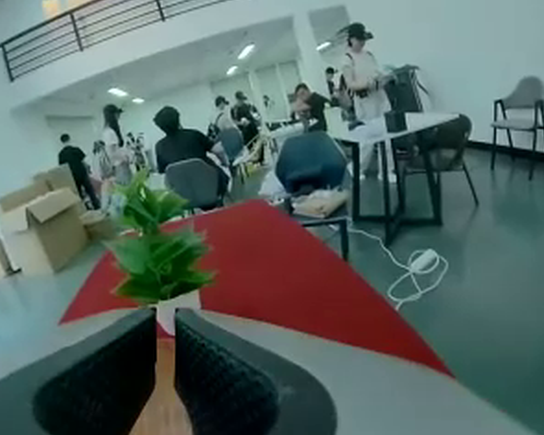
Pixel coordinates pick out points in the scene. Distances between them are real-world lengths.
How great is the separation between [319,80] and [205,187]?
3171 millimetres

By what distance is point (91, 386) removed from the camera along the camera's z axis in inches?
2.59

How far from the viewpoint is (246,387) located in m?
0.076

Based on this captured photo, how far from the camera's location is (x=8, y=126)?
2.739m

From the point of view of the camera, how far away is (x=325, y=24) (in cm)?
448.9

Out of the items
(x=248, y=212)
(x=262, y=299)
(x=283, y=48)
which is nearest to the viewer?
(x=262, y=299)

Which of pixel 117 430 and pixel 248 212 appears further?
pixel 248 212

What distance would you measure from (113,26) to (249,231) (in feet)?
14.031

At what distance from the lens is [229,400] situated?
8.2 cm

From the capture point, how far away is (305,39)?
4.025 metres

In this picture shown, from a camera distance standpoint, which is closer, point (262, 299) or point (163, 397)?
point (163, 397)

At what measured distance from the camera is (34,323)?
1.571 m

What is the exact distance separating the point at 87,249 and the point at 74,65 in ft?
9.597

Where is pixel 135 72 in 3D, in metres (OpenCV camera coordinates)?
(-2.177, -2.449, 3.892)

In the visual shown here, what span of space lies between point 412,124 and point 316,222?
0.814 metres

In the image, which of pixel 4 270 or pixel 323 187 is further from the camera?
pixel 4 270

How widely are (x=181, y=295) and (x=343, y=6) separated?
16.842 ft

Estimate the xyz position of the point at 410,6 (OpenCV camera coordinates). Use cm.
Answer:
(177.7, -227.4, 276.5)

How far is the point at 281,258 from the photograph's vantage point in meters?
0.710

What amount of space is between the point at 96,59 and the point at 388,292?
4.519m

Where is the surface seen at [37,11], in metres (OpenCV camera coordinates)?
(-3.443, -3.251, 2.575)

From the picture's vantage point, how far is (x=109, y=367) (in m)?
0.074

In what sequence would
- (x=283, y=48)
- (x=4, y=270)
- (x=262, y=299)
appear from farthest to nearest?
(x=283, y=48)
(x=4, y=270)
(x=262, y=299)
